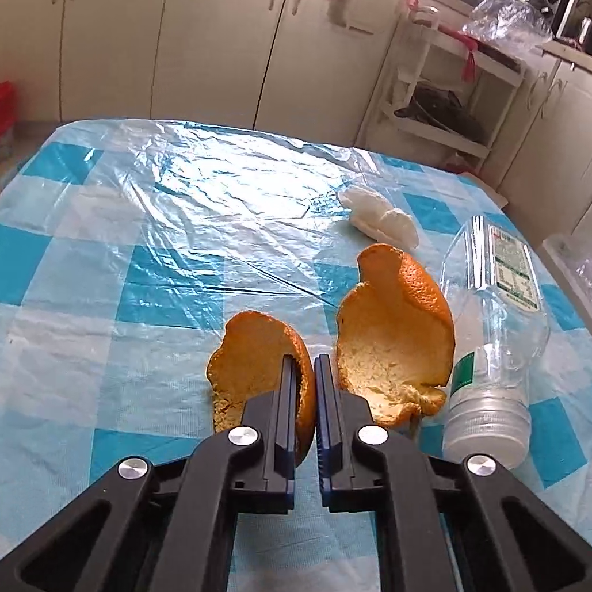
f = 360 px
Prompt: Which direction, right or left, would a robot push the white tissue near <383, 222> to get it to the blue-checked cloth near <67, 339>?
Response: left

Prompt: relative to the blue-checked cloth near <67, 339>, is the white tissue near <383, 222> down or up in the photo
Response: up

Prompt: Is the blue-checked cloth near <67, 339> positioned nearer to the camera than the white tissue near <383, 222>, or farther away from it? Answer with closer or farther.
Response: closer

